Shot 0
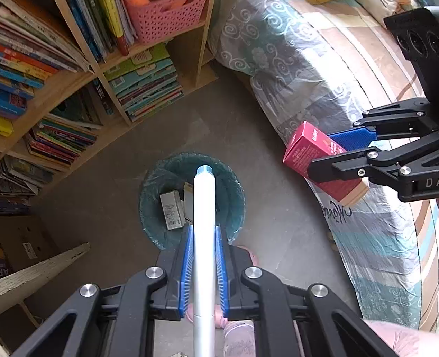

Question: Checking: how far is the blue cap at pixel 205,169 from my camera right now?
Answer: Maybe 13.9 cm.

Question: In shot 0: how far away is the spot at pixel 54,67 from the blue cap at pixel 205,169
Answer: roughly 45.6 cm

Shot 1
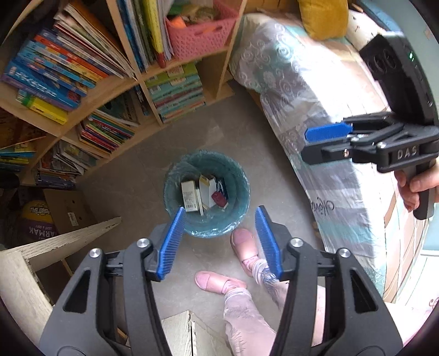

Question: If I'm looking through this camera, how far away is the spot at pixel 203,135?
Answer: The camera is 74.5 cm from the spot at pixel 203,135.

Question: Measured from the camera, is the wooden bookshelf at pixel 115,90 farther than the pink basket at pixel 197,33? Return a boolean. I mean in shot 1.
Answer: True

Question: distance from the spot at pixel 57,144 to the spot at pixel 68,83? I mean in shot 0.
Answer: About 24.9 cm.

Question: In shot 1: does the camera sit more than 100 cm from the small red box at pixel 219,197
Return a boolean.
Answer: False

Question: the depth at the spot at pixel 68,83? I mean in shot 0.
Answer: 33.7 cm.

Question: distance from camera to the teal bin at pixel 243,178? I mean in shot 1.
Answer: The camera is 47.6 cm from the teal bin at pixel 243,178.

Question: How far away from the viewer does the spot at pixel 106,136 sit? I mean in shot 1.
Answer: The camera is 54.2 cm from the spot at pixel 106,136.

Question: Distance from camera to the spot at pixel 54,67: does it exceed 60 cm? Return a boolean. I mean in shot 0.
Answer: False

